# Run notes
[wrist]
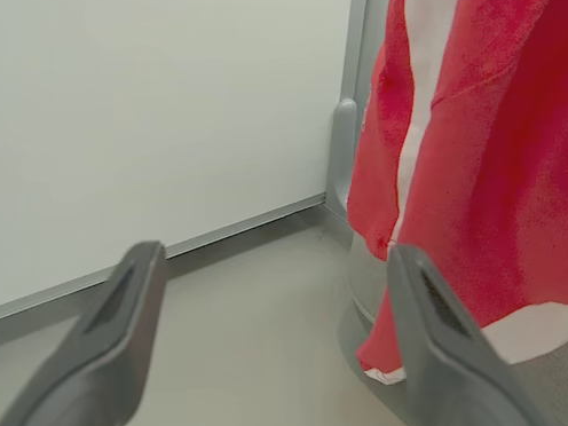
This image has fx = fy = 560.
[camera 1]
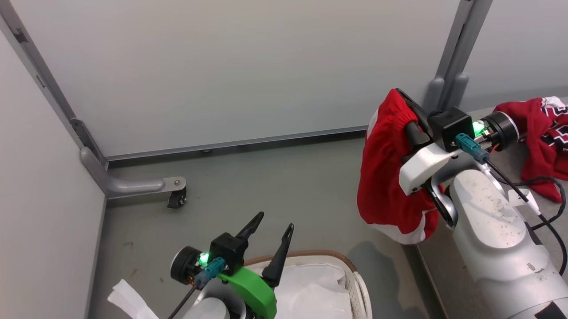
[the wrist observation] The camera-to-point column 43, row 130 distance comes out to 601 mm.
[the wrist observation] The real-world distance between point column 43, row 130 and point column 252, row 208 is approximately 346 mm.
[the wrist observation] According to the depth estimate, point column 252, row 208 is 858 mm from the camera.
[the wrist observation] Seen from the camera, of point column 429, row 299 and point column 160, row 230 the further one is point column 160, row 230.
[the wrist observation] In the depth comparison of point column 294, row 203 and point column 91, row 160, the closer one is point column 91, row 160.
